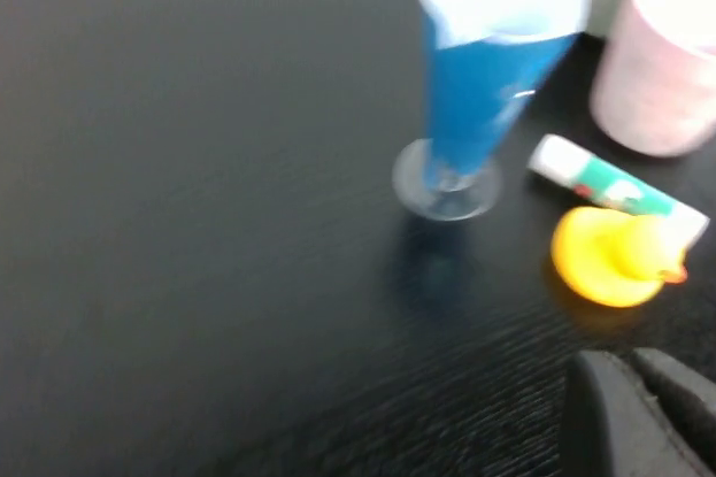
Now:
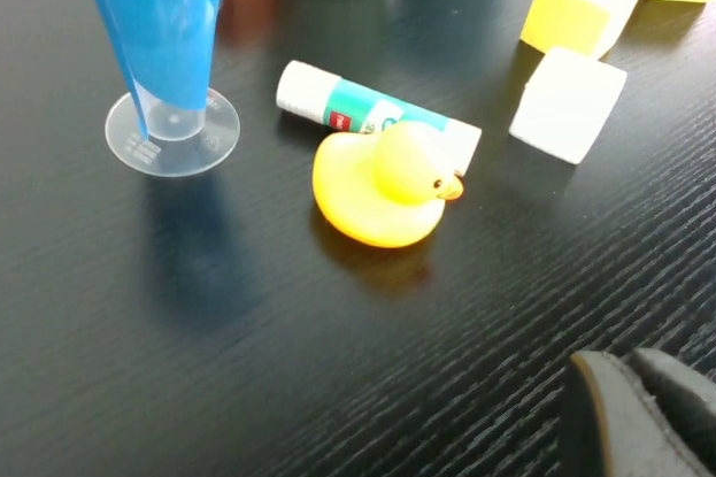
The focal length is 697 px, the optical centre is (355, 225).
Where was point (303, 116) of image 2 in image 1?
[550, 179]
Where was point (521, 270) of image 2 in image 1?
out of view
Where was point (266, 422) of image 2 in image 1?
[503, 430]
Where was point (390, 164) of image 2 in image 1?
[625, 250]
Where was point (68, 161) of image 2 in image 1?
[368, 196]
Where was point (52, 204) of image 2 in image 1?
[357, 231]
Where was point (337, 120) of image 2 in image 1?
[580, 189]
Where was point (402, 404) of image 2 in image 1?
hidden
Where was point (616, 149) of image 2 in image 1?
out of view
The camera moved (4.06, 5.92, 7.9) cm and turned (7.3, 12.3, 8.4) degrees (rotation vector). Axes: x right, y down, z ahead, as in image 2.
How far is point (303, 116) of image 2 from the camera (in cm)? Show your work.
Match in image 1: (550, 179)
Lens distortion: small
Corrected for the turn = (550, 179) rotated by (-7.3, -12.3, -8.4) degrees = (394, 252)
Parallax in y = 252 - 116 = 136 px
Pixels from centre = 252 - 225 = 27 px
Depth = (focal length * move down - pixels from centre * move ahead) / parallax = (697 * 5.92 - 27 * 7.9) / 136 = (4126.24 - 213.3) / 136 = 3912.94 / 136 = 28.8 cm
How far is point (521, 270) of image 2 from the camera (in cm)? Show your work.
Match in image 1: out of view, so can't triangulate
Depth ≈ 26.0 cm
